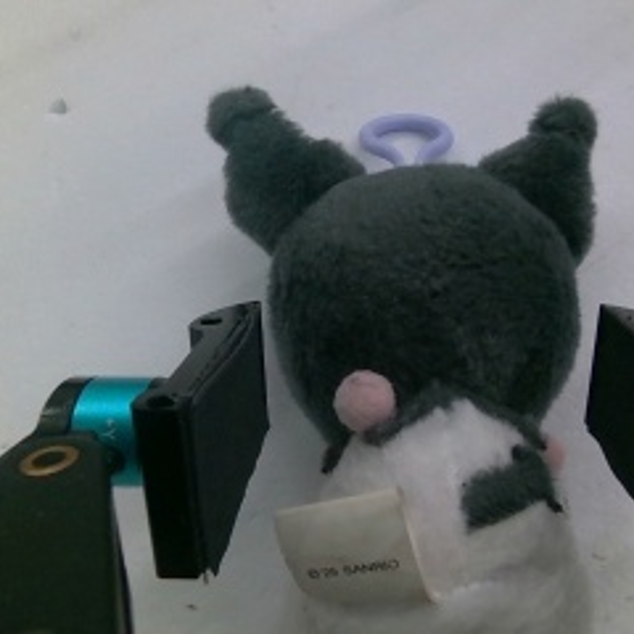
Q: Scanning the photo bottom row first and moving up, which gets encountered later, the tag at (347, 545) or the plush toy?
A: the plush toy
Q: If you stood behind the camera looking the way it points, which hand would be on the side of the plush toy: left or right?
A: right
Q: Suppose you trimmed away the left half of the picture. Would most of the plush toy remain?
A: yes
